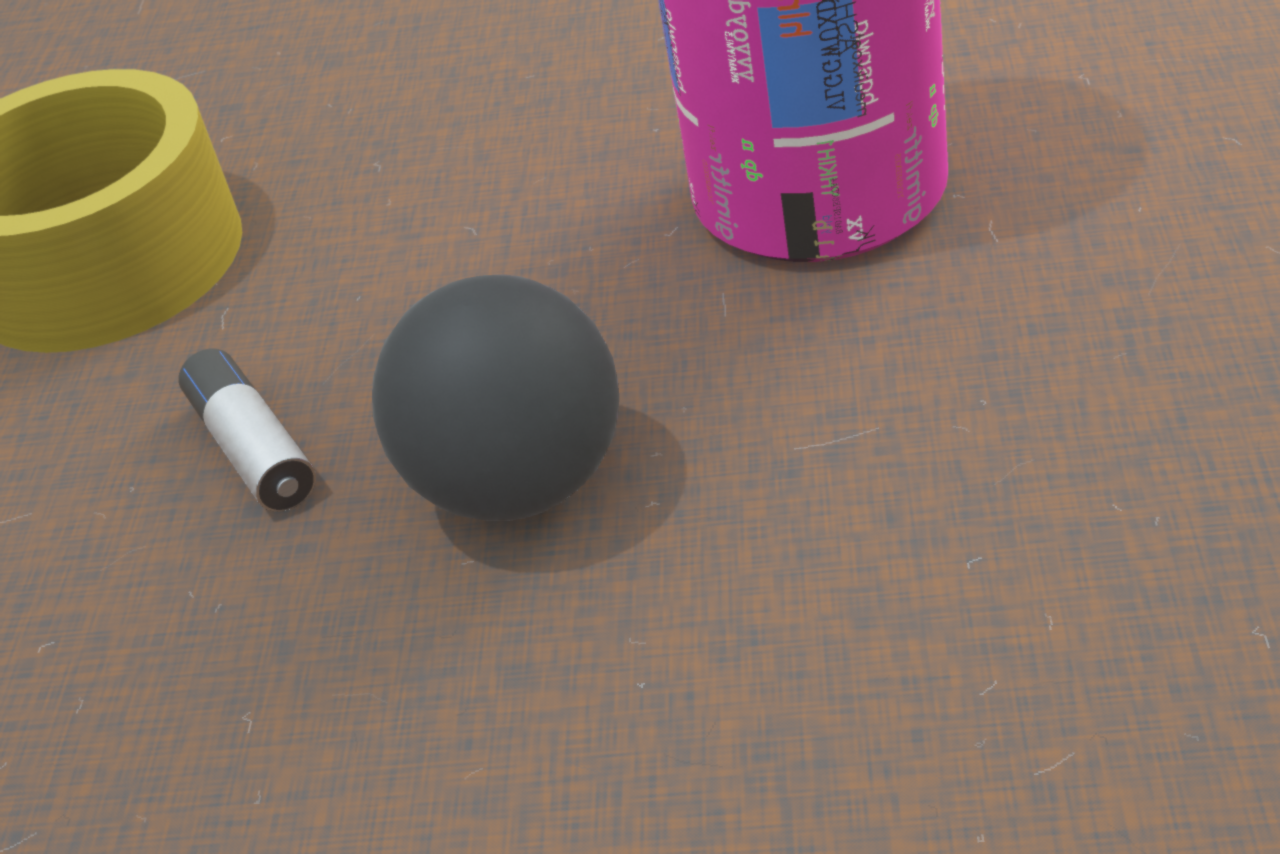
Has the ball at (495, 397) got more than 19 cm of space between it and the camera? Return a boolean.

True

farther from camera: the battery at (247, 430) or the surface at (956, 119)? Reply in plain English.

Between the surface at (956, 119) and the battery at (247, 430), the one that lies farther from the camera is the surface at (956, 119).

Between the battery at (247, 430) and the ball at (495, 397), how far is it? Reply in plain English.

Measured point to point, the ball at (495, 397) and the battery at (247, 430) are 10.0 cm apart.

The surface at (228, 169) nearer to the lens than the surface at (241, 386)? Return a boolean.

False

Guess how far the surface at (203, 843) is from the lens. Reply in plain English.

The distance from the camera to the surface at (203, 843) is 41.8 cm.

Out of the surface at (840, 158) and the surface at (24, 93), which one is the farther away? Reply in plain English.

Comparing the surface at (24, 93) and the surface at (840, 158), the more distant object is the surface at (24, 93).

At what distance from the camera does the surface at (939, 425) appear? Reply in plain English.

The camera sees the surface at (939, 425) at a depth of 48.4 cm.

